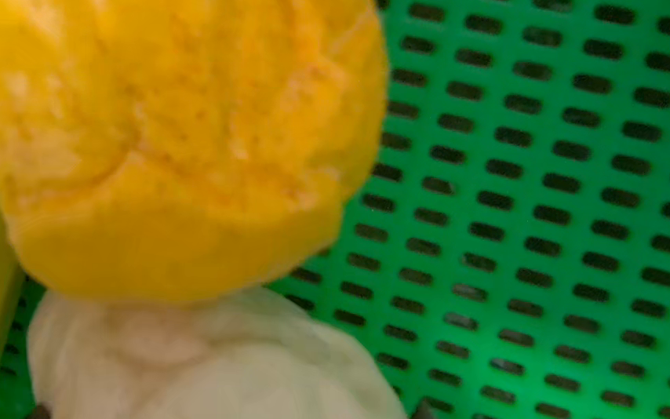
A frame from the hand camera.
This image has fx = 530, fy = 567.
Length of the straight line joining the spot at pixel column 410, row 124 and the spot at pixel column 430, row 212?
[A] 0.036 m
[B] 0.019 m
B
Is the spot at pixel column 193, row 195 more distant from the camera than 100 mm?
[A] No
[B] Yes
A
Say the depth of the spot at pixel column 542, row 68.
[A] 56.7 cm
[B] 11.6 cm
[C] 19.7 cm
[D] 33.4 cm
B
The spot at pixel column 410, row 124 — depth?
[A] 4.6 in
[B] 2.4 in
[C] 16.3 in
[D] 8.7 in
A
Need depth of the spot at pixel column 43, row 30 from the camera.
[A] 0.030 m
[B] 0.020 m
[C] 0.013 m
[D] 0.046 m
D
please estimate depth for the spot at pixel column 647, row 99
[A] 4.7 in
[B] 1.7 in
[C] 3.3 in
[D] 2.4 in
A
